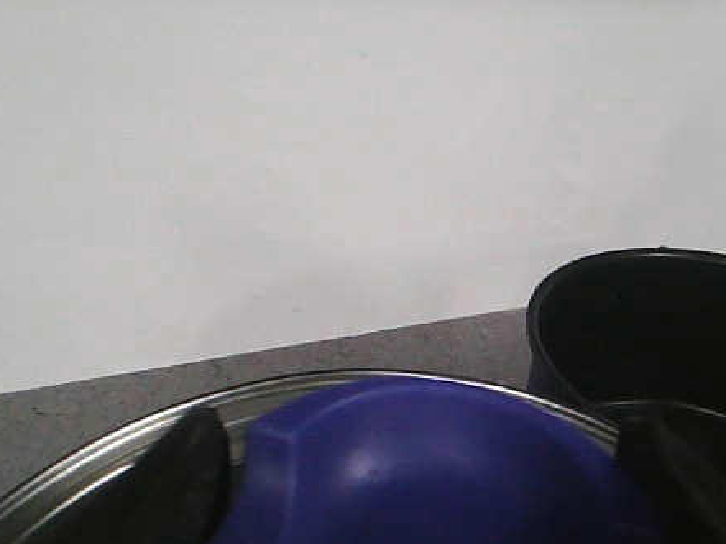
closer one? the point at 248,493 / the point at 577,142
The point at 248,493
Please determine whether the point at 689,27 is closer to the camera than the point at 411,444. Return a boolean.
False
Looking at this photo, what's the depth of the point at 477,281? No need to be exact.
57 cm
Please identify which of the point at 170,219 and the point at 505,209 is nearest the camera.
The point at 170,219
How far from the point at 689,27 is the point at 411,444? No need to be exact.
52 cm
If you measured straight from the point at 248,493 to the point at 505,209 with a ruler, what would you get? No need to be exact.
48 cm
